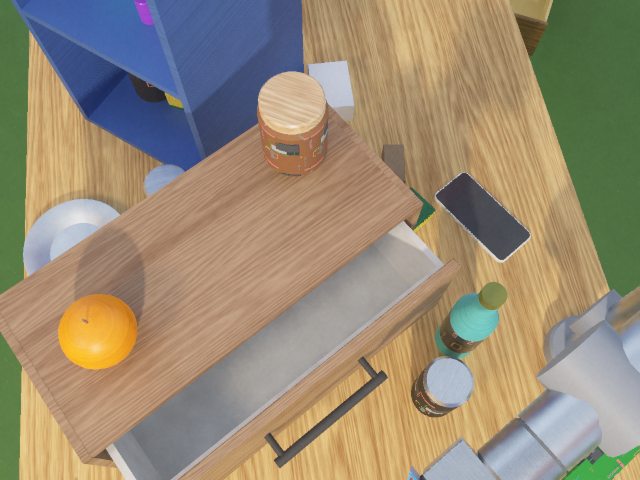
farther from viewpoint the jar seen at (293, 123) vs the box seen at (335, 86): The box
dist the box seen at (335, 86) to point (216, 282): 21 inches
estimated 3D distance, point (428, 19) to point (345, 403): 31 inches
